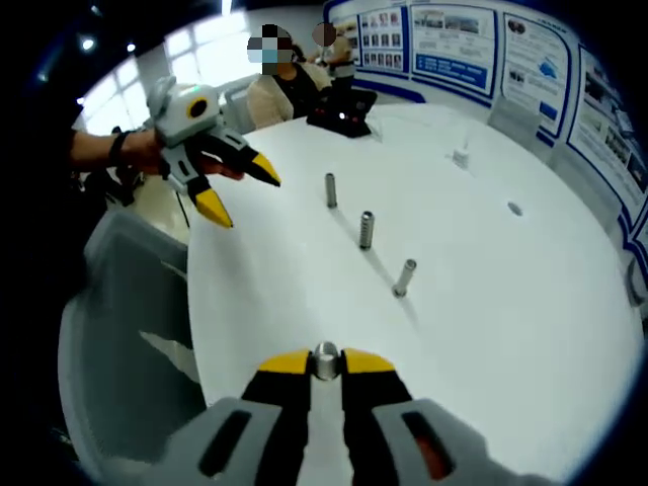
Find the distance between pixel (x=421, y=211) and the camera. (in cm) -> 31.3 centimetres.
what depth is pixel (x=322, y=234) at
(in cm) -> 29.9 centimetres.
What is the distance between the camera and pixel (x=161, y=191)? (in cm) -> 209.5 centimetres.
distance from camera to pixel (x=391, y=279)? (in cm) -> 24.5 centimetres.
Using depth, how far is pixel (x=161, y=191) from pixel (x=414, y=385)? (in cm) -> 311.4 centimetres.
